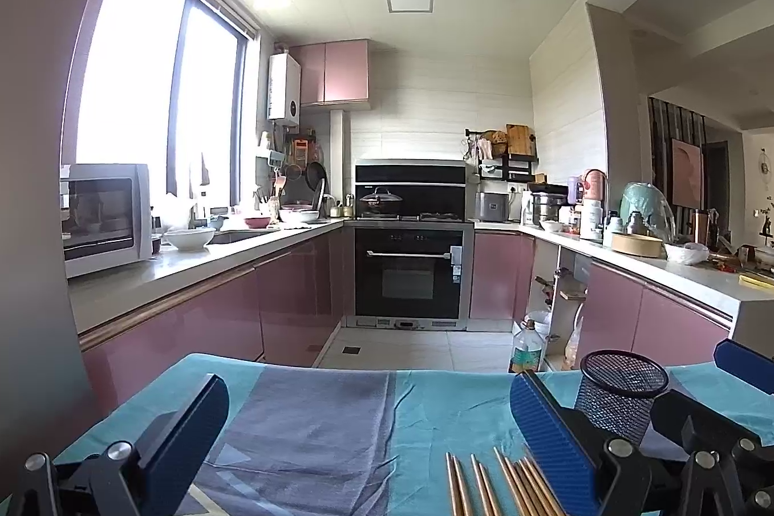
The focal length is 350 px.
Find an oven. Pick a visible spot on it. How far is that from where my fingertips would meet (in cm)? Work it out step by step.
Where the fingertips would meet: at (367, 366), depth ~ 13.1 cm
Oven: at (414, 269), depth ~ 249.3 cm
Ahead = object depth - fingertip depth = 249.3 - 13.1 = 236.2 cm
Right of the fingertips ~ 32.9 cm
Down from the fingertips ~ -7.5 cm
Distance = sqrt(ahead**2 + right**2 + down**2) = sqrt(236.2**2 + 32.9**2 + (-7.5)**2) = 238.6 cm
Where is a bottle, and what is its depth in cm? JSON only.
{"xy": [528, 341], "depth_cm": 173.3}
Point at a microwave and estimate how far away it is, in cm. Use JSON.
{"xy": [106, 226], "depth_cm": 63.3}
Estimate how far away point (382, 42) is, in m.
2.468
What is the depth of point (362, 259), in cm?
251.8
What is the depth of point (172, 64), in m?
1.382
